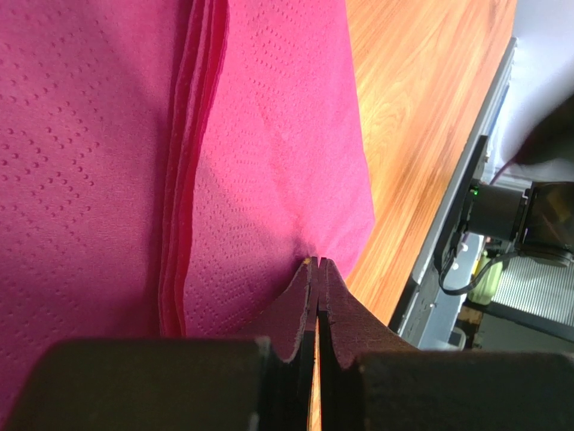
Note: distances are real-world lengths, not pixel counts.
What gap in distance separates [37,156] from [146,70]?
1.01 inches

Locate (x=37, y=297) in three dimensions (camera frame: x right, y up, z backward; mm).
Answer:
(-44, -15, -72)

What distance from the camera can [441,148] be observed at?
0.322 m

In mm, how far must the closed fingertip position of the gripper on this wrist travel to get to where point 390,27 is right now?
113

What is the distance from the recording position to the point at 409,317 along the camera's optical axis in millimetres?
369

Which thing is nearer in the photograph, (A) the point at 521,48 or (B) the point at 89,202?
(B) the point at 89,202

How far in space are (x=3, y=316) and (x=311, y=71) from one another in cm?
9.8

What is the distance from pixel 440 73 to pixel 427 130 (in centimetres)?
3.9

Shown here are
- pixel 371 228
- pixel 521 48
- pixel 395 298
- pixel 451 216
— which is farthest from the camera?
pixel 521 48

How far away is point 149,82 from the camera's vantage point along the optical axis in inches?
3.13

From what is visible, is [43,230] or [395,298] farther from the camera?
[395,298]

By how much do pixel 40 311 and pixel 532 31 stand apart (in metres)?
0.686

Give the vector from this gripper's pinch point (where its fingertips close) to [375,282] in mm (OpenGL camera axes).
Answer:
(48, -25, -108)

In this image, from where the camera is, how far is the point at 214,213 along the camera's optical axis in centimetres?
10.1

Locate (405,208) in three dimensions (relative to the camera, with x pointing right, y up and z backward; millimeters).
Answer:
(85, 5, -272)

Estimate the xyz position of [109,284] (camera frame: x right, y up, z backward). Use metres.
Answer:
(-0.036, -0.014, -0.083)

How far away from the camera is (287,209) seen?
12.9cm

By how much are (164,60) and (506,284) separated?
4.785 meters

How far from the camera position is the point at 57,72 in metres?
0.066

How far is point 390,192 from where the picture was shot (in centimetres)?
23.2

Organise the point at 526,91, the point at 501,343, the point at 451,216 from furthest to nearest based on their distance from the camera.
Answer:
the point at 501,343 → the point at 526,91 → the point at 451,216

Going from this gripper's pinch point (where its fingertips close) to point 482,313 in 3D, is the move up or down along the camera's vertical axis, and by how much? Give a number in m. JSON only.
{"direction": "down", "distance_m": 1.046}

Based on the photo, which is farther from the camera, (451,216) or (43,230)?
(451,216)

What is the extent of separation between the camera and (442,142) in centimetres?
31.7

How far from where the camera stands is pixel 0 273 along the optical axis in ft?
0.218

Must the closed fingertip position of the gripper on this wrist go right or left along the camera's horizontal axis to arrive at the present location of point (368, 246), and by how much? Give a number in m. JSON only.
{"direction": "right", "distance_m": 0.035}

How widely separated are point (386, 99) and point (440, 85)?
104 millimetres
